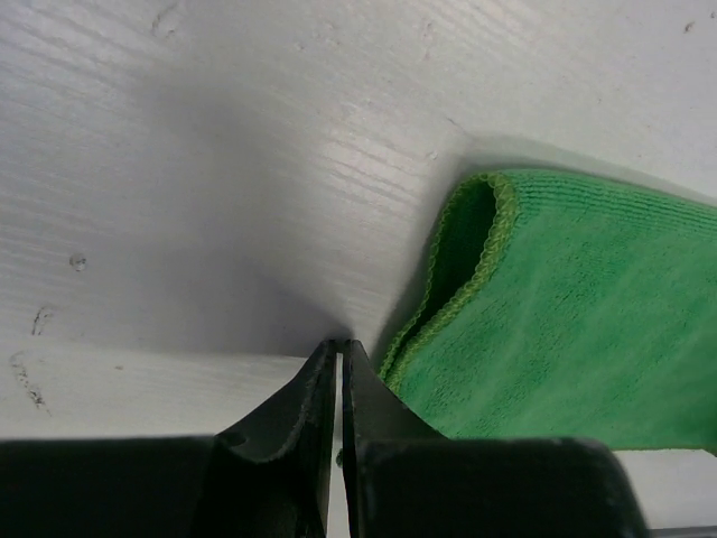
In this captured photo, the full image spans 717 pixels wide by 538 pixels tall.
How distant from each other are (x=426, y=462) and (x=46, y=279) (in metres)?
0.114

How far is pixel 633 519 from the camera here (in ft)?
0.104

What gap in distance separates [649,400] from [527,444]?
242 mm

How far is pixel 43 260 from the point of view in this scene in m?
0.105

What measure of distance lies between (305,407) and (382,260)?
0.056m

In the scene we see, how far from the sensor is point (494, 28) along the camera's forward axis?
0.322 ft

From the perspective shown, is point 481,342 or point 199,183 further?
point 481,342

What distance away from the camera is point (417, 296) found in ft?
0.475

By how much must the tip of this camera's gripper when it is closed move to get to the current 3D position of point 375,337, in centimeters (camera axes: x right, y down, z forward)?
(1.2, -0.2, 0.4)

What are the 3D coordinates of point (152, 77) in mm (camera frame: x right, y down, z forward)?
(-43, -39, 87)

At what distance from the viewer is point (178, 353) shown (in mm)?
134

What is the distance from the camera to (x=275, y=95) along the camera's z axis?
0.313ft

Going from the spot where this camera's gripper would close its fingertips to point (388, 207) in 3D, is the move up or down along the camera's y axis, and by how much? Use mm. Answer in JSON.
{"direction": "up", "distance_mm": 42}

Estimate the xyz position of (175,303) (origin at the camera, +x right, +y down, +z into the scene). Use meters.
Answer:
(-0.054, 0.009, 0.123)

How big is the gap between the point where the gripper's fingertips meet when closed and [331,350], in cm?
1.7

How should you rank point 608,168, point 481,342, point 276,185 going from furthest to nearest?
point 481,342 → point 608,168 → point 276,185

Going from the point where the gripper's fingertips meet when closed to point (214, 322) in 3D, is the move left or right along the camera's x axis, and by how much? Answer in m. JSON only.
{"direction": "left", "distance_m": 0.037}

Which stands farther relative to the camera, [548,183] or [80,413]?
[80,413]

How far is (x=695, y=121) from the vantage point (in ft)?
0.423

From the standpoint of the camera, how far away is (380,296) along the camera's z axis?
5.52 inches

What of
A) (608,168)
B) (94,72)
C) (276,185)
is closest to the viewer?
(94,72)

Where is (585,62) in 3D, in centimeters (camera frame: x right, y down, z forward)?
(5.5, -5.3, 10.9)

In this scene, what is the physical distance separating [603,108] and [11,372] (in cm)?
18.1

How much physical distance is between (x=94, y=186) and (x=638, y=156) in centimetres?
14.9

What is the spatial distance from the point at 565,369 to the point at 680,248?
0.065m

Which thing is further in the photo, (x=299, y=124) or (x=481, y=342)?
(x=481, y=342)

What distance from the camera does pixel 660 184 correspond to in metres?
0.141
